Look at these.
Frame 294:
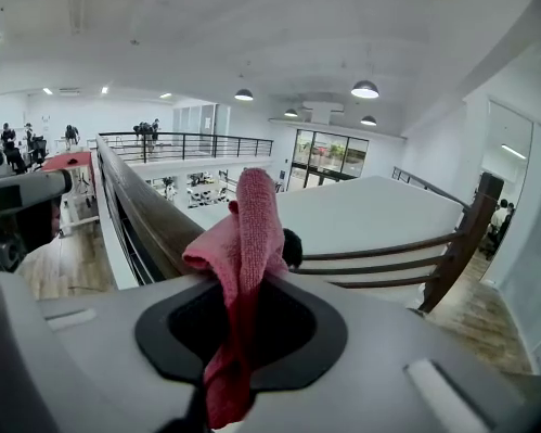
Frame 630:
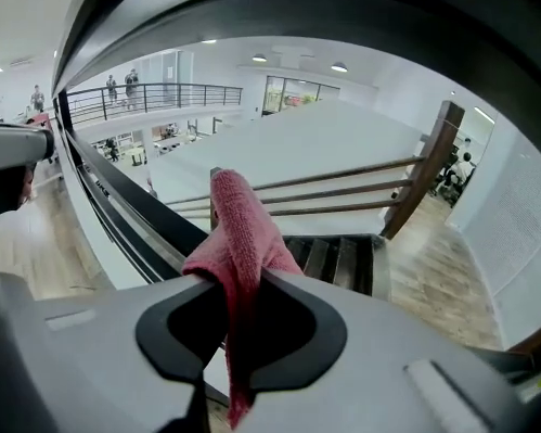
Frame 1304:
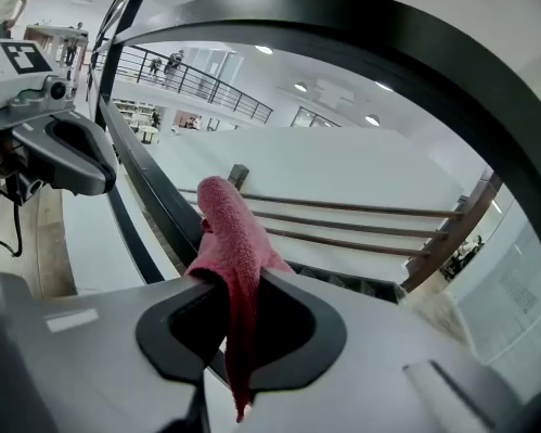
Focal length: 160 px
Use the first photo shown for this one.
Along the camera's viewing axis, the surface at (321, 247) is 1.6 m out.
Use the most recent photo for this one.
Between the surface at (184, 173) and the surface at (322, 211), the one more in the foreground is the surface at (322, 211).
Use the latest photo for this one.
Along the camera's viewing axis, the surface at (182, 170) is 2.3 m out.
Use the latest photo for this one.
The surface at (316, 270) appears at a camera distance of 1.5 m.
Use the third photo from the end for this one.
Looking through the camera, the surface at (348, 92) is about 4.1 m away.
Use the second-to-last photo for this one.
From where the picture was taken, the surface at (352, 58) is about 3.4 m away.
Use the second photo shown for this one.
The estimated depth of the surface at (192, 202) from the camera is 2.5 m.
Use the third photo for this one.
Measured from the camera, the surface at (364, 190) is 1.2 m away.
